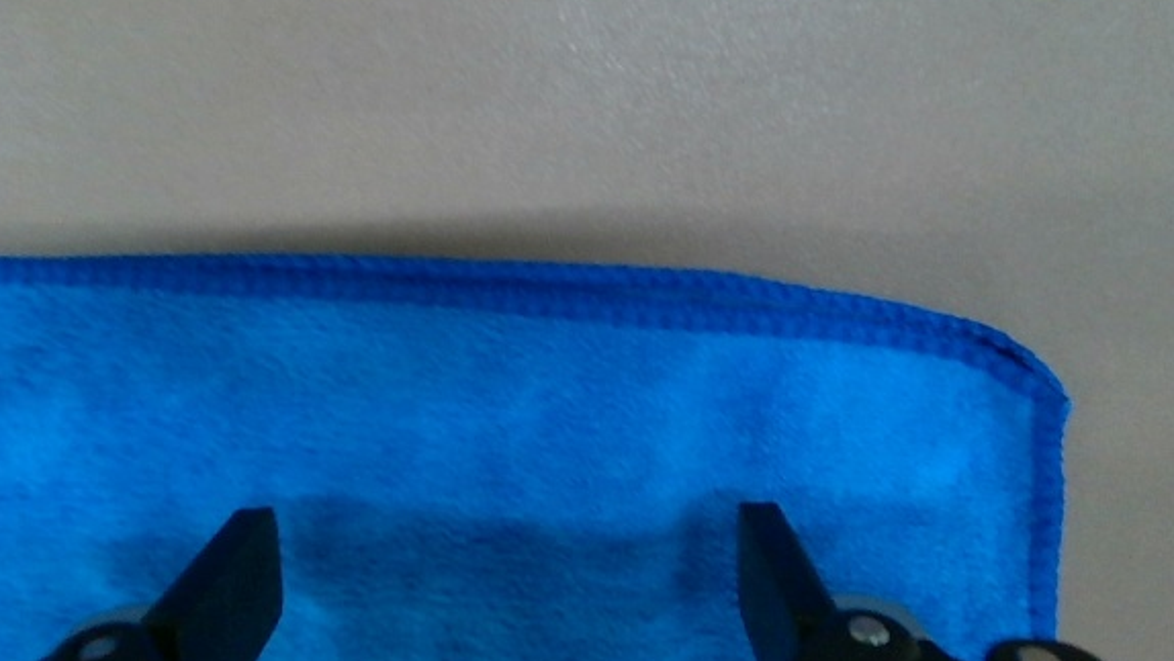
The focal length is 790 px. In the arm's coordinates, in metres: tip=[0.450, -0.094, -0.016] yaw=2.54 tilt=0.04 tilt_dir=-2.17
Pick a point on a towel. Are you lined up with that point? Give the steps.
Towel: pixel (516, 438)
Spot straight below the gripper: (509, 522)
Gap right in the image ≈ 0.003 m
Gap up in the image ≈ 0.023 m
Image right, in the arm's axes = (cos(yaw), sin(yaw)) = (cos(2.54), sin(2.54)) = (-0.824, 0.566)
Image up, in the arm's axes = (-sin(yaw), cos(yaw)) = (-0.566, -0.824)
Move = gap right × image right + gap up × image up = 0.003 × (-0.824, 0.566) + 0.023 × (-0.566, -0.824) = (-0.015, -0.017) m
New position = tip + move = (0.450, -0.094) + (-0.015, -0.017) = (0.435, -0.111) m
Length of the move = √((-0.015)² + (-0.017)²) = 0.023 m
Lined up (within 0.02 m)? 0.023 ≥ 0.02, so no
